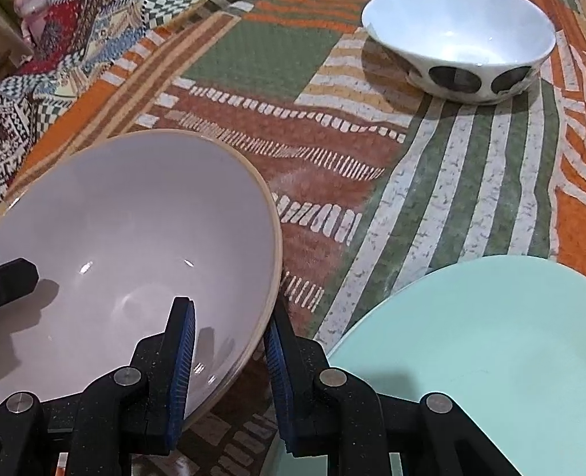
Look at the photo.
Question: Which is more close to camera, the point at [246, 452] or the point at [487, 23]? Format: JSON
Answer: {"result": "point at [246, 452]"}

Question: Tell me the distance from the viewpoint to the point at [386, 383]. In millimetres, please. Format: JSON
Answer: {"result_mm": 121}

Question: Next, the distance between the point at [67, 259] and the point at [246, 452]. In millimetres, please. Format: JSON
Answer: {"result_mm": 133}

